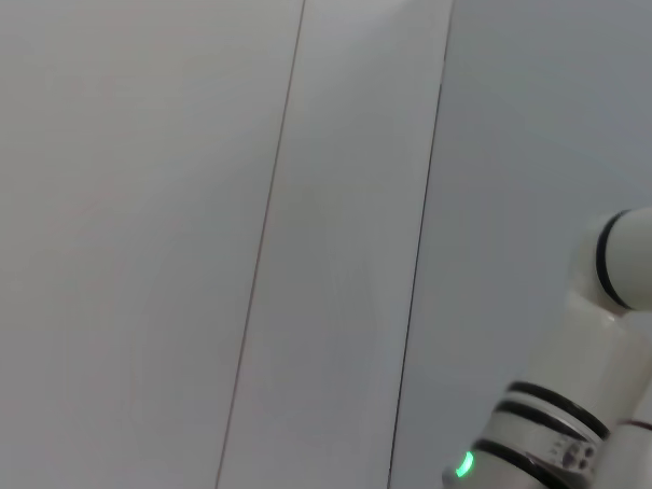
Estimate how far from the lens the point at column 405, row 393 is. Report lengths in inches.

37.8

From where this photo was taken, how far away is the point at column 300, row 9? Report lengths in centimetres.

73.6

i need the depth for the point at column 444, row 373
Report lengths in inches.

37.2

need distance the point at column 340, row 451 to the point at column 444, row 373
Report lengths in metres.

0.211

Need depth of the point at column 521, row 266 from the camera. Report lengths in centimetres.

94.2

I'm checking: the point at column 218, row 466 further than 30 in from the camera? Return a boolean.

false

